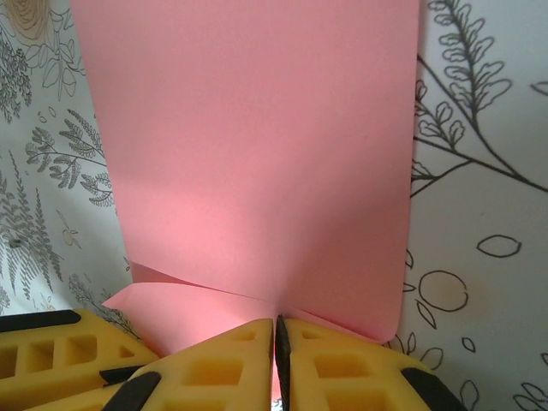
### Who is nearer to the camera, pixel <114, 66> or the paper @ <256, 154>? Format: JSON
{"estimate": "paper @ <256, 154>"}

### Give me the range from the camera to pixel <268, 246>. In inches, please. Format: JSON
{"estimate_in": 3.5}

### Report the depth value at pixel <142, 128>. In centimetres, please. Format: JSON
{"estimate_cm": 10.5}

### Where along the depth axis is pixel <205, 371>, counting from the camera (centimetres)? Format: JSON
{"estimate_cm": 7.0}

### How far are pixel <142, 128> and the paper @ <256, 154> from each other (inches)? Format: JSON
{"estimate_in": 1.8}

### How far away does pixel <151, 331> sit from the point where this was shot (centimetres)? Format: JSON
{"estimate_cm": 13.4}

